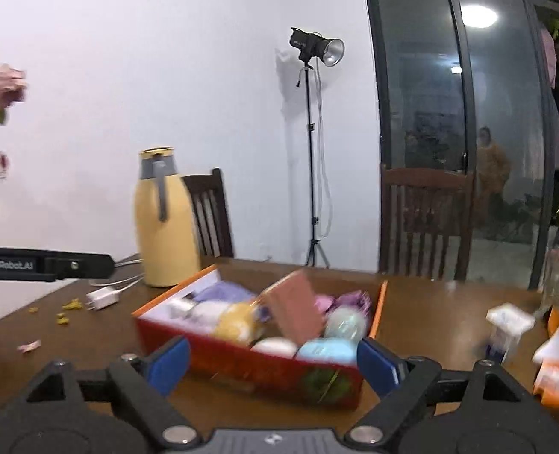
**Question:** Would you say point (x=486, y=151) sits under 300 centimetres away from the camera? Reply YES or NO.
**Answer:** YES.

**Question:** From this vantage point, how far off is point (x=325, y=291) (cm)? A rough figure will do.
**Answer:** About 52 centimetres.

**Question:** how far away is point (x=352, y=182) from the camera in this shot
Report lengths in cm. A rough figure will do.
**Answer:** About 192 centimetres.

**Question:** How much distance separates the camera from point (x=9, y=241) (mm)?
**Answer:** About 551 millimetres.

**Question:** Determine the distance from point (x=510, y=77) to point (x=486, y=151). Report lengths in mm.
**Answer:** About 546 millimetres.

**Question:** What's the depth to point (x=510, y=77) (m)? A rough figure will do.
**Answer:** About 1.44 metres.

